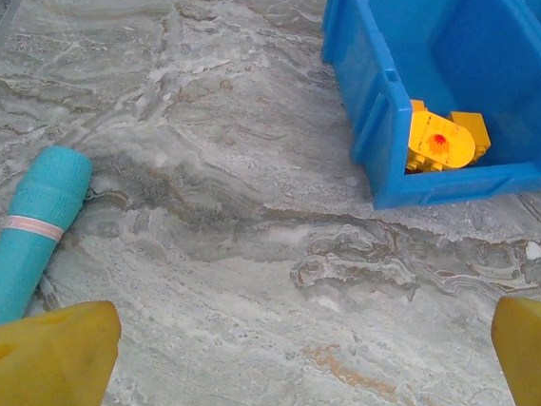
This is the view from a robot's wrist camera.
Should a person facing the camera turn right to look at the teal cylinder at pixel column 32, row 227?
yes

To turn away from the bin at pixel column 370, row 94, should the wrist camera pan left or right?
left

